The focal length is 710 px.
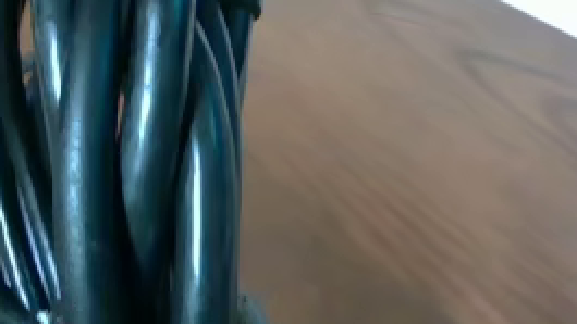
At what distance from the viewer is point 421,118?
2.134ft

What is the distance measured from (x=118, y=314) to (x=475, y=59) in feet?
2.21

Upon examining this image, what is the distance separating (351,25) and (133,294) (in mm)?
676

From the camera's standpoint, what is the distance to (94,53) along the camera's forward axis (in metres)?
0.08

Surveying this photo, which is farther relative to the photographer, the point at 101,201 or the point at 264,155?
the point at 264,155

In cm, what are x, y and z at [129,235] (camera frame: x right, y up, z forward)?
(-1.8, -0.9, 8.0)

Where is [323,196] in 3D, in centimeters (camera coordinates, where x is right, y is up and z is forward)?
(2.5, -2.7, 58.1)

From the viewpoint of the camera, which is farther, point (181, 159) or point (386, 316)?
point (386, 316)

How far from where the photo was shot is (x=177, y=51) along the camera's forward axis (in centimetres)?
8.2

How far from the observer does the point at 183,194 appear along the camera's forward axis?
0.08 m

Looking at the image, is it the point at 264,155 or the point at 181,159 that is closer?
the point at 181,159

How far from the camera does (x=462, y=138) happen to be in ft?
2.09

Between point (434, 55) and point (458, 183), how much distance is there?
0.523ft

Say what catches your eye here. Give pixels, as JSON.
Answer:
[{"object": "cables", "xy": [125, 148]}]

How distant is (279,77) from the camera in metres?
0.67

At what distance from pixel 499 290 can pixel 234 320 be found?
48.8cm

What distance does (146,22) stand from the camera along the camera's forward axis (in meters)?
0.08

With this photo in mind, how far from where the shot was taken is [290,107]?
645 millimetres
